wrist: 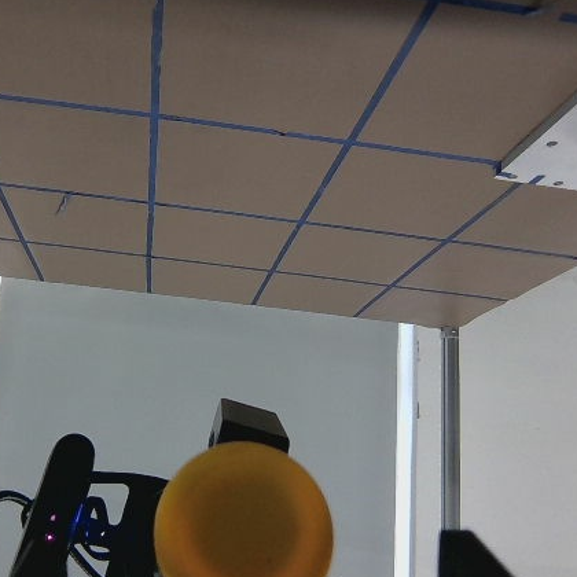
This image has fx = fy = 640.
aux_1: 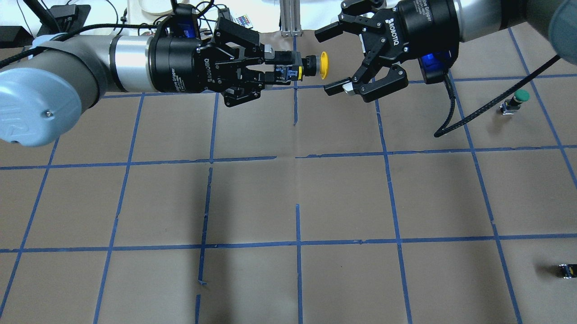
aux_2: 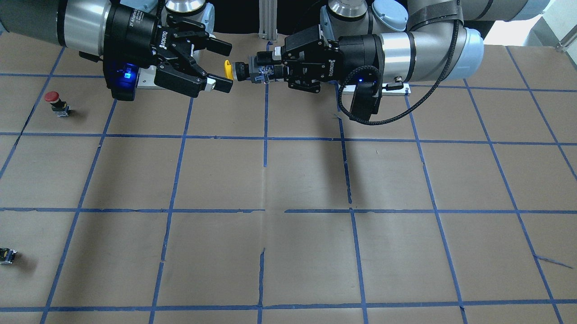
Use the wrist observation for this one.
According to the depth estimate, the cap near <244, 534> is 16.6 cm from the camera.
